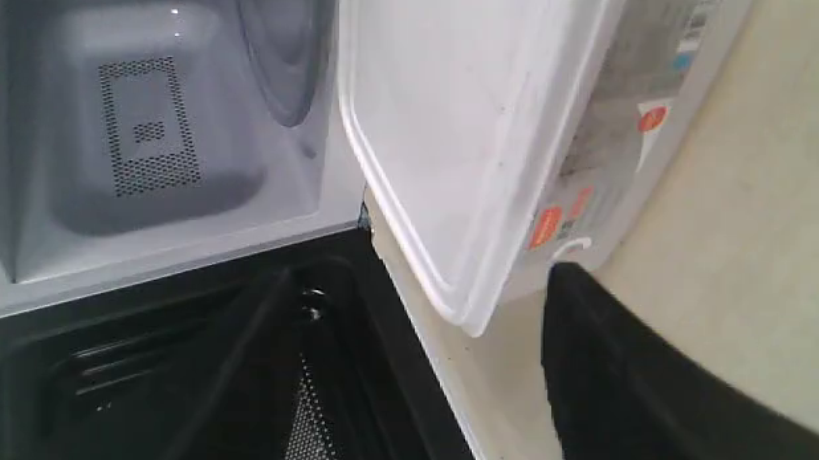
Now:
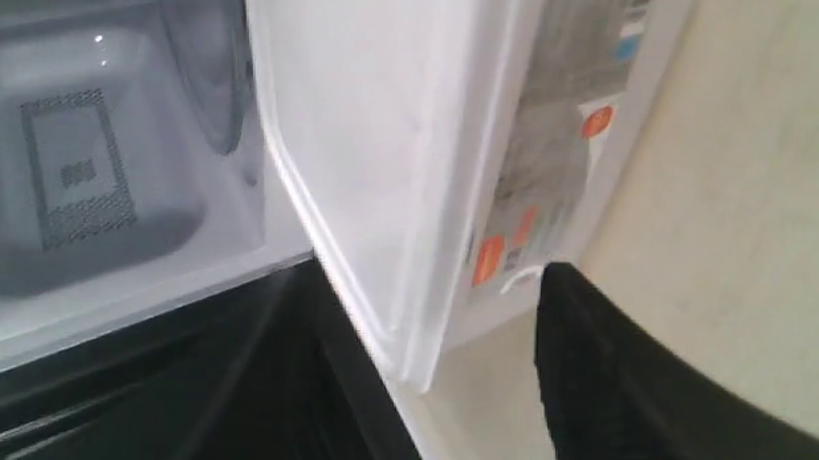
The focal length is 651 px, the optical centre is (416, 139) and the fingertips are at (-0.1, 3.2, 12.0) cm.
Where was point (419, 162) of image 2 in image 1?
[498, 140]
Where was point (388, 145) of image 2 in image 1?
[469, 125]
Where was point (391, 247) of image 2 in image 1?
[459, 211]
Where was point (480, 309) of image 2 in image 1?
[533, 269]
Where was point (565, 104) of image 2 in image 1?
[627, 101]
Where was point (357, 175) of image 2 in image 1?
[433, 149]
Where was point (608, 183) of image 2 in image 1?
[657, 170]
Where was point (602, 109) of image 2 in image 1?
[657, 109]
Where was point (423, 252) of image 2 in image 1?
[493, 218]
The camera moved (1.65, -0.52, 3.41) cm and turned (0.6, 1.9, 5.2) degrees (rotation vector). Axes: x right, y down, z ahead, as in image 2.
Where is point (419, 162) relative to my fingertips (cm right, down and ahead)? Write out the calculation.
Match in image 1: (498, 140)
Lens distortion: small
Without the rotation = (498, 140) rotated by (-0.6, -1.9, -5.2) degrees = (476, 140)
Parallax in x = 476 - 419 = 57 px
Pixels from centre = 476 - 416 = 60 px
Depth = (focal length · move right - pixels from centre · move ahead) / parallax = (651 · 1.65 - 60 · 3.41) / 57 = (1074.15 - 204.6) / 57 = 869.55 / 57 = 15.3 cm
Right of the camera = (x - centre x) · depth / focal length = (419 - 416) · 15.3 / 651 = 0.1 cm
Down from the camera = (y - centre y) · depth / focal length = (162 - 139) · 15.3 / 651 = 0.5 cm
Offset = (right, down, depth) - fingertips = (0.1, 0.5, 15.3) - (-0.1, 3.2, 12.0) = (0.2, -2.7, 3.3) cm
Would closing now pinch that exact spot? no
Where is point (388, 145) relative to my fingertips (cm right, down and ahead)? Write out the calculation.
Match in image 1: (469, 125)
Lens distortion: small
Without the rotation = (469, 125) rotated by (-0.6, -1.9, -5.2) degrees = (446, 128)
Parallax in x = 446 - 388 = 58 px
Pixels from centre = 446 - 416 = 30 px
Depth = (focal length · move right - pixels from centre · move ahead) / parallax = (651 · 1.65 - 30 · 3.41) / 58 = (1074.15 - 102.3) / 58 = 971.85 / 58 = 16.8 cm
Right of the camera = (x - centre x) · depth / focal length = (388 - 416) · 16.8 / 651 = -0.7 cm
Down from the camera = (y - centre y) · depth / focal length = (145 - 139) · 16.8 / 651 = 0.2 cm
Offset = (right, down, depth) - fingertips = (-0.7, 0.2, 16.8) - (-0.1, 3.2, 12.0) = (-0.6, -3.0, 4.8) cm
Would closing now pinch that exact spot? no
